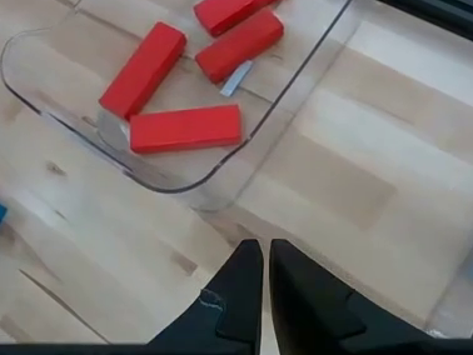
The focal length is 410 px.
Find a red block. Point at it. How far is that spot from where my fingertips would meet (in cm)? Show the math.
Where the fingertips would meet: pixel (272, 259), depth ~ 10.9 cm
Red block: pixel (153, 60), depth ~ 34.6 cm
Ahead = object depth - fingertip depth = 34.6 - 10.9 = 23.7 cm
Right of the fingertips ~ -7.9 cm
Down from the fingertips ~ -12.9 cm
Straight-line distance = sqrt(ahead**2 + right**2 + down**2) = sqrt(23.7**2 + (-7.9)**2 + (-12.9)**2) = 28.1 cm
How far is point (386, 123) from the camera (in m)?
0.321
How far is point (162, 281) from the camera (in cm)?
31.5
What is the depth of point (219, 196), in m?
0.326
